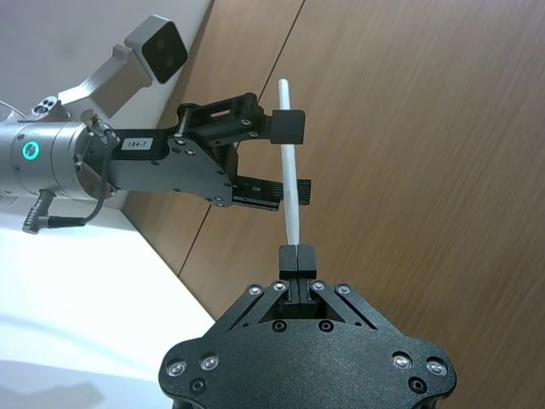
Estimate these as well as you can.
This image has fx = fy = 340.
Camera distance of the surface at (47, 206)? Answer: About 246 mm from the camera.
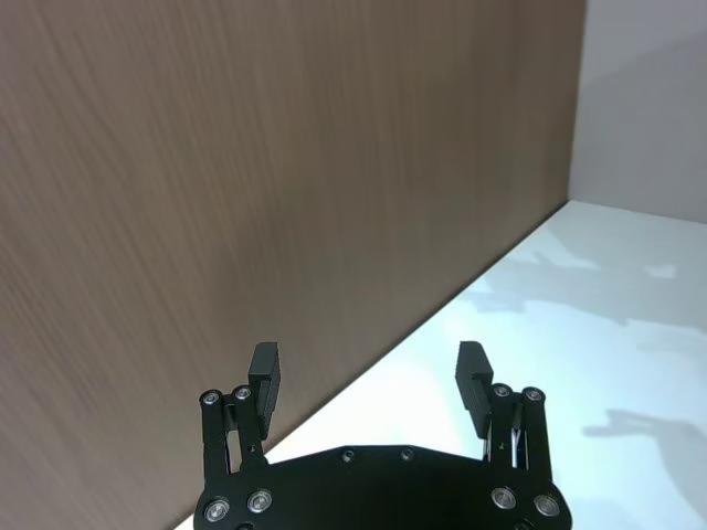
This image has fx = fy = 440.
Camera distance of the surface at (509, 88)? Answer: About 524 mm from the camera.
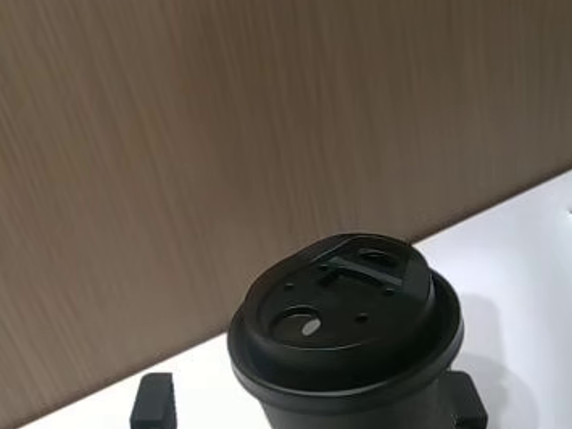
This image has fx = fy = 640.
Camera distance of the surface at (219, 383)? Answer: About 376 mm from the camera.
